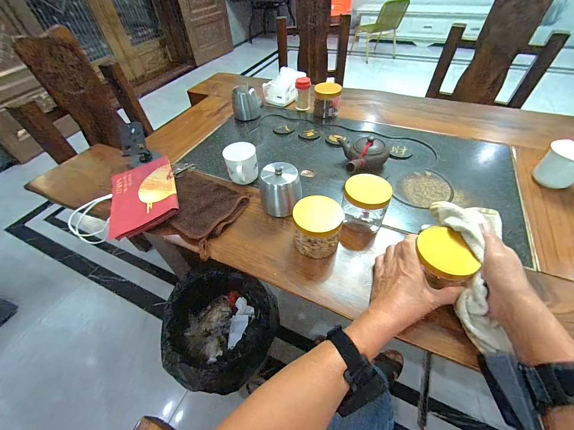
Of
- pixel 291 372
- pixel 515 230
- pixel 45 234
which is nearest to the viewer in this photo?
pixel 291 372

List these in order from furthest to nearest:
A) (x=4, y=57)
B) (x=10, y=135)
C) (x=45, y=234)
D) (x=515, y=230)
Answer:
(x=10, y=135) > (x=4, y=57) > (x=45, y=234) > (x=515, y=230)

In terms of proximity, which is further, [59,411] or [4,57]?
[4,57]

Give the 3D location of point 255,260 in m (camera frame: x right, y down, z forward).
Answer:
(-0.058, 0.083, 0.448)

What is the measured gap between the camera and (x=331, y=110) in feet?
2.521

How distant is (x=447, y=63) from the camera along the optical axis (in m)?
1.173

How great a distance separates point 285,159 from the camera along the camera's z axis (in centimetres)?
67.6

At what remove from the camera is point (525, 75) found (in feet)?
3.409

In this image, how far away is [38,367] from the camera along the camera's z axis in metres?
0.945

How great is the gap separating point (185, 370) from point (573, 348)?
0.733m

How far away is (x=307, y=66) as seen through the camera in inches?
59.04

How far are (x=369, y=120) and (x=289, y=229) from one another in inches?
19.76

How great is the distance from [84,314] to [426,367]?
140.8 cm

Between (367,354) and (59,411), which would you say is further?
(59,411)

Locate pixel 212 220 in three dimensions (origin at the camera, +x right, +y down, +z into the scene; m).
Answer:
(-0.149, 0.011, 0.492)

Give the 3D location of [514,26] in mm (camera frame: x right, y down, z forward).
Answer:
(891, -741, 968)

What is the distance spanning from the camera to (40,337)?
1.015 m

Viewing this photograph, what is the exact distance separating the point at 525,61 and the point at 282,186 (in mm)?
1263

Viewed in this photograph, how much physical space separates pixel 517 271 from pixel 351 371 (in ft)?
0.792

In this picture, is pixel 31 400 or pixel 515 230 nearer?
pixel 515 230

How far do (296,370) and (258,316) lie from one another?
18.07 inches

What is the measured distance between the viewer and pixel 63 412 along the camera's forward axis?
82.7 centimetres

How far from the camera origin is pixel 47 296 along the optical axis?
1.112 m
